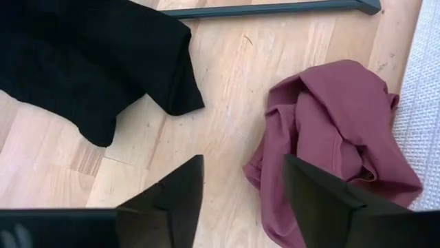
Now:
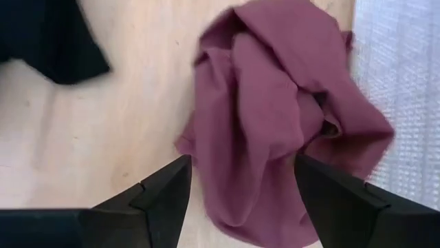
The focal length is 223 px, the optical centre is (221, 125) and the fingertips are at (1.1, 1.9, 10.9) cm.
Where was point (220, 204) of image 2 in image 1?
[273, 217]
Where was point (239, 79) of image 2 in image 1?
[299, 130]
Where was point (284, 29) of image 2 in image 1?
[337, 91]
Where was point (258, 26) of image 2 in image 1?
[316, 90]
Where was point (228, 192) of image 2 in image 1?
[280, 210]
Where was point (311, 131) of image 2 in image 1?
[350, 174]
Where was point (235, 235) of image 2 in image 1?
[280, 242]
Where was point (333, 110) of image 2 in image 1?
[371, 160]
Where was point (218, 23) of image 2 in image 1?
[286, 83]
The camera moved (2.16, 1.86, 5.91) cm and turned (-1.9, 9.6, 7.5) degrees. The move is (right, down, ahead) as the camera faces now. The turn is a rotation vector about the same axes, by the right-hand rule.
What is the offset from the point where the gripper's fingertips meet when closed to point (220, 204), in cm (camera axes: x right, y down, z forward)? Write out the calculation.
Same point in image 1: (273, 217)
Lens distortion: small
With the camera's turn undone = (273, 217) rotated by (1.9, -9.6, -7.5) degrees = (245, 201)
Shift in x = 245 - 220 = 25 px
Pixels from centre = 245 - 221 = 24 px
Depth = (focal length * move right - pixels from centre * move ahead) / shift = (223 * 2.16 - 24 * 5.91) / 25 = (481.68 - 141.84) / 25 = 339.84 / 25 = 13.6 cm
Right of the camera = (x - centre x) * depth / focal length = (220 - 221) * 13.6 / 223 = -0.1 cm
Down from the camera = (y - centre y) * depth / focal length = (204 - 125) * 13.6 / 223 = 4.8 cm
Offset = (right, down, depth) - fingertips = (-0.1, 4.8, 13.6) - (1.1, 1.9, 10.9) = (-1.2, 2.9, 2.7) cm
Would closing now pinch that exact spot? no
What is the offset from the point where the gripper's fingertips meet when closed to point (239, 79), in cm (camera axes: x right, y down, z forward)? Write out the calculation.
Same point in image 1: (299, 130)
Lens distortion: small
With the camera's turn undone = (299, 130) rotated by (1.9, -9.6, -7.5) degrees = (259, 115)
Shift in y = 115 - 79 = 36 px
Pixels from centre = 115 - 125 = -10 px
Depth = (focal length * move down - pixels from centre * move ahead) / shift = (223 * 1.86 - (-10) * 5.91) / 36 = (414.78 - (-59.1)) / 36 = 473.88 / 36 = 13.2 cm
Right of the camera = (x - centre x) * depth / focal length = (239 - 221) * 13.2 / 223 = 1.1 cm
Down from the camera = (y - centre y) * depth / focal length = (79 - 125) * 13.2 / 223 = -2.7 cm
Offset = (right, down, depth) - fingertips = (1.1, -2.7, 13.2) - (1.1, 1.9, 10.9) = (0.0, -4.6, 2.3) cm
Would closing now pinch that exact spot? no
